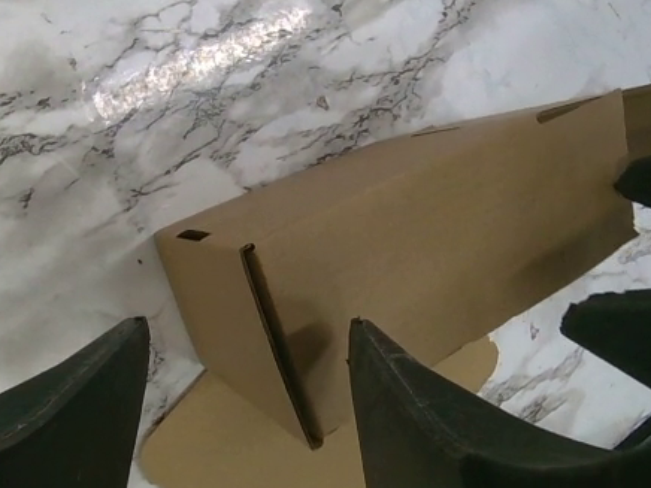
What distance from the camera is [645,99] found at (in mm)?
217

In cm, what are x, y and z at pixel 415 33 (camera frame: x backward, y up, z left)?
(-28.8, 10.1, -4.3)

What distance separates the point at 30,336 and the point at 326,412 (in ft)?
0.410

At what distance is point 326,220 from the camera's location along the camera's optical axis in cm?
15.6

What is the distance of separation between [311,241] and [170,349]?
0.116 meters

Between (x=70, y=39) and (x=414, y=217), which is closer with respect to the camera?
(x=414, y=217)

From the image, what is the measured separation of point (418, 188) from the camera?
0.169 m

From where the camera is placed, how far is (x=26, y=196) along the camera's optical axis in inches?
8.21

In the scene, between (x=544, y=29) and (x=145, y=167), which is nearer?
(x=145, y=167)

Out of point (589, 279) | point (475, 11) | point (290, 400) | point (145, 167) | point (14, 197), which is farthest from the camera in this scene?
point (589, 279)

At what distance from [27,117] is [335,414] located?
15.3 cm

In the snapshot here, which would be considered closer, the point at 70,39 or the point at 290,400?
the point at 290,400

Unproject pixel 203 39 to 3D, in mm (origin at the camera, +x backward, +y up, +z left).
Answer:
(-237, 84, 50)

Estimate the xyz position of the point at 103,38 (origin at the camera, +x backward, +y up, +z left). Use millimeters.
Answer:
(-218, 79, 85)

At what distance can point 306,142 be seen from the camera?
0.264 metres

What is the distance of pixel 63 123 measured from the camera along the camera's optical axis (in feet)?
0.700

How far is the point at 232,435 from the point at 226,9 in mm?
183

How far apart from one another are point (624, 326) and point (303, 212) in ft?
0.278

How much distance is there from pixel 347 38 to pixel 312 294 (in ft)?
0.518

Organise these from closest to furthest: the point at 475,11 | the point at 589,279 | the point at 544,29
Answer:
the point at 475,11, the point at 544,29, the point at 589,279

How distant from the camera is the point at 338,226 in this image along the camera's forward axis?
0.516ft

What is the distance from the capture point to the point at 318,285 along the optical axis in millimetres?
155

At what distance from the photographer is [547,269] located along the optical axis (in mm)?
196
